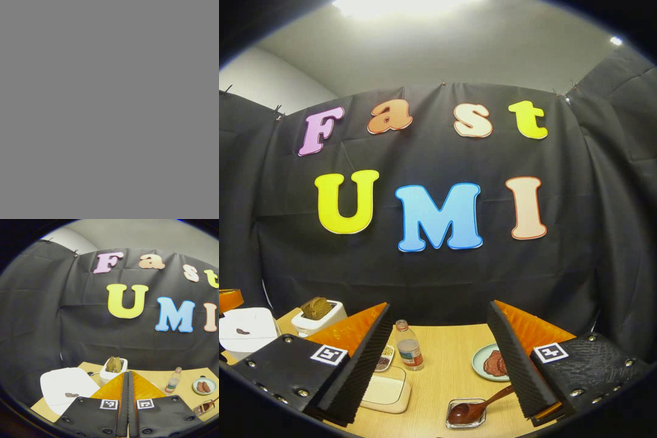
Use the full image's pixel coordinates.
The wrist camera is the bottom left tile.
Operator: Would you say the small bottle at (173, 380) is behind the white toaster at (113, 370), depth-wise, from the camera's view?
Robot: Nope.
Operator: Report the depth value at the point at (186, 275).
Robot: 53.0 cm.
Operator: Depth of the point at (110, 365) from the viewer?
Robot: 52.4 cm.
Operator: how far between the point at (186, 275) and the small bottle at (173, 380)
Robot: 94.1 cm.
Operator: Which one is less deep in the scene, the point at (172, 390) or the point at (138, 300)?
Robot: The point at (172, 390).
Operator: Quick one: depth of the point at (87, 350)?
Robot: 91.0 cm.
